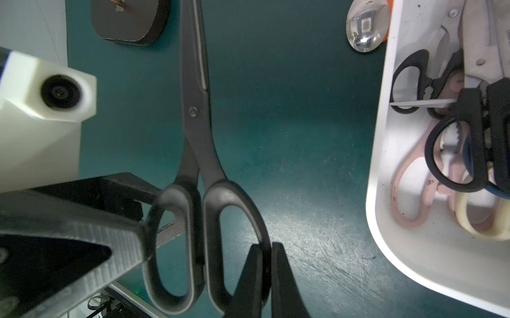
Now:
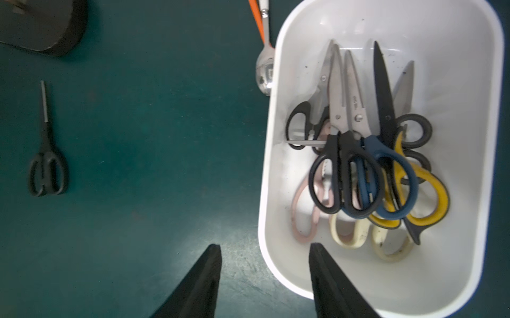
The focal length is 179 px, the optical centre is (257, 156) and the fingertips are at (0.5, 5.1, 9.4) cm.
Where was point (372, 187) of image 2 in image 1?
out of view
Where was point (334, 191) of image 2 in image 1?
[475, 163]
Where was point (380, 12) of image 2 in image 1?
out of view
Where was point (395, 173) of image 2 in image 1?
out of view
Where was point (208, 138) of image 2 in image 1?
[286, 109]
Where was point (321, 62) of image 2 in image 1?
out of view
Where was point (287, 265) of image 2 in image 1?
[398, 248]
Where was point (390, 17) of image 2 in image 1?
out of view
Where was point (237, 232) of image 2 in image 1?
[319, 209]
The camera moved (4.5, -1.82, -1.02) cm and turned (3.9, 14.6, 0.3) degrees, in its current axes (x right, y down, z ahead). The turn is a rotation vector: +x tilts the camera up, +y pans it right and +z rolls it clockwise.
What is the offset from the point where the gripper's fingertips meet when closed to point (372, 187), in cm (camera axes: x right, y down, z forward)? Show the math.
Match in image 1: out of view, so can't triangulate
Estimated depth ≈ 16.1 cm
Right of the camera ≈ 10.3 cm
Down from the camera ≈ 2.6 cm
Offset = (right, down, depth) - fingertips = (10.3, 2.6, 16.1) - (0.5, 5.1, 9.4) = (9.8, -2.5, 6.7) cm
If I closed now, would that point be between the fingertips? no
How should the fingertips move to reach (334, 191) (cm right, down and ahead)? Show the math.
Match in image 1: (475, 163)
Lens distortion: small
Without the rotation = (475, 163) rotated by (-3.9, -14.6, -0.3) degrees = (388, 172)
Disparity in x = 388 - 334 = 54 px
Pixels from centre = 388 - 257 = 131 px
Depth = (focal length · move right - pixels from centre · move ahead) / disparity = (179 · 4.5 - 131 · (-1.02)) / 54 = (805.5 - (-133.62)) / 54 = 939.12 / 54 = 17.4 cm
Right of the camera ≈ 7.5 cm
Down from the camera ≈ 3.2 cm
Offset = (right, down, depth) - fingertips = (7.5, 3.2, 17.4) - (0.5, 5.1, 9.4) = (7.0, -1.9, 8.0) cm
If I closed now, would that point be between the fingertips? no
